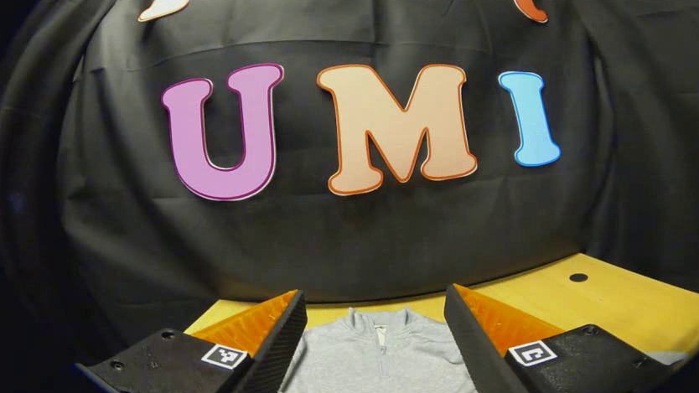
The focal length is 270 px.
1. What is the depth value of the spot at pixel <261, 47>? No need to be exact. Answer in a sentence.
The scene depth at the spot at pixel <261, 47> is 48 centimetres.
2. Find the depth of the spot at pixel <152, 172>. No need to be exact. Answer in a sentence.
The camera sees the spot at pixel <152, 172> at a depth of 51 centimetres.
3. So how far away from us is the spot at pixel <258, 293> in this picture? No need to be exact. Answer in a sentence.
The z-distance from the camera to the spot at pixel <258, 293> is 60 centimetres.
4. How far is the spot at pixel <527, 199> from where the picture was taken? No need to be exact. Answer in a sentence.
Seen from the camera, the spot at pixel <527, 199> lies at a depth of 57 centimetres.
